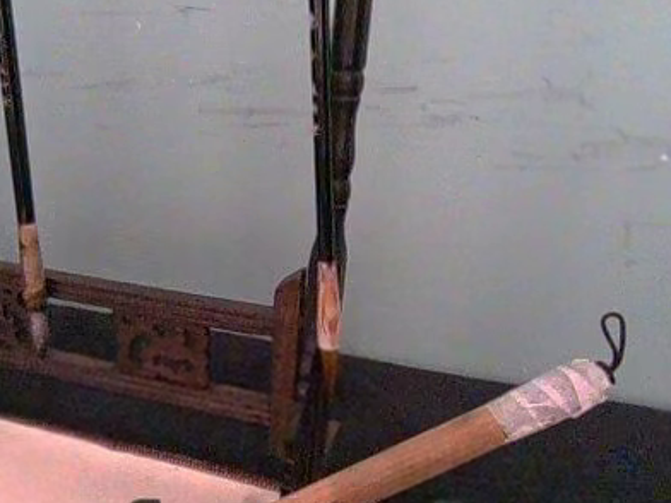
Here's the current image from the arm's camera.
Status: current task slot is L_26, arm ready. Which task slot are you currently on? Slot L_26
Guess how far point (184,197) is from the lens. It's 46.7 cm away.
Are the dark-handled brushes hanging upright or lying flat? They are hanging upright with their tips pointing down.
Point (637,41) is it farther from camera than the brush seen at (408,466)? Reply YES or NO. YES.
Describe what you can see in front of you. Dark-handled brushes hang by a carved wooden stand on a black surface, with a pale wall behind and a wooden handle with a looped cord in the foreground.
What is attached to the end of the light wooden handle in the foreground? A small dark loop of cord is attached to its end.
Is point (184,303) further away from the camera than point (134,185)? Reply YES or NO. NO.
